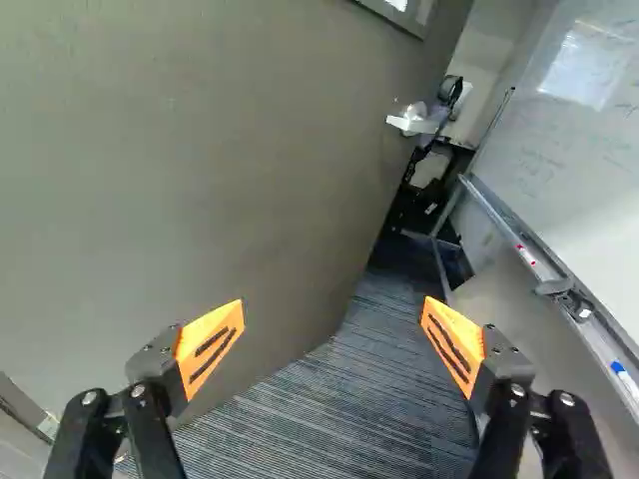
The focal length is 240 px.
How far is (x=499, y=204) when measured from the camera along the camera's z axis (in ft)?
4.06

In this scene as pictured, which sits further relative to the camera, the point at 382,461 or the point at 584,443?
the point at 382,461

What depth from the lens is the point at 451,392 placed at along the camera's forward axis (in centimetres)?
111.5

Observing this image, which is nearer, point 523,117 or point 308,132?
point 308,132

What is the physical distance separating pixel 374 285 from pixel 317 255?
98.3 cm

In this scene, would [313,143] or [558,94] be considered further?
[558,94]

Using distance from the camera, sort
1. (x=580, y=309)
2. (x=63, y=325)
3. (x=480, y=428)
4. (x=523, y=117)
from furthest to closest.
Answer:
(x=523, y=117)
(x=480, y=428)
(x=580, y=309)
(x=63, y=325)

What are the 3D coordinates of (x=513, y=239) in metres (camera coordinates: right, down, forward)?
(0.780, -0.047, 0.990)

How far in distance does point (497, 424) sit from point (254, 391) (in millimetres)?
1038

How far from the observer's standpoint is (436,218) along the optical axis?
2.69 metres

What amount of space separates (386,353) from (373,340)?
3.47 inches

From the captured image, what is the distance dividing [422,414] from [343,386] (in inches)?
13.94

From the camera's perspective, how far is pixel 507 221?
1.12 m

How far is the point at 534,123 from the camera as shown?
115.5 centimetres

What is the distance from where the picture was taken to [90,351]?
1.407ft

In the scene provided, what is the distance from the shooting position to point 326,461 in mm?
810

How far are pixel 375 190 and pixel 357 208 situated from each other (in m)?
0.08

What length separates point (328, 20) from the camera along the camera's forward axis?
1.160ft

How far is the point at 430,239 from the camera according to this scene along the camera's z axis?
2.08m

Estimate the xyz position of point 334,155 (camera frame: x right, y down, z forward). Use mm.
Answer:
(15, -209, 522)

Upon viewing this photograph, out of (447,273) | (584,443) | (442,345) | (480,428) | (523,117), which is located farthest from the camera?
(447,273)

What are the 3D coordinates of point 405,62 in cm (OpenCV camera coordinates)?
(16.3, -39.4, 49.3)

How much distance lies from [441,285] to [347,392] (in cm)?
110.8
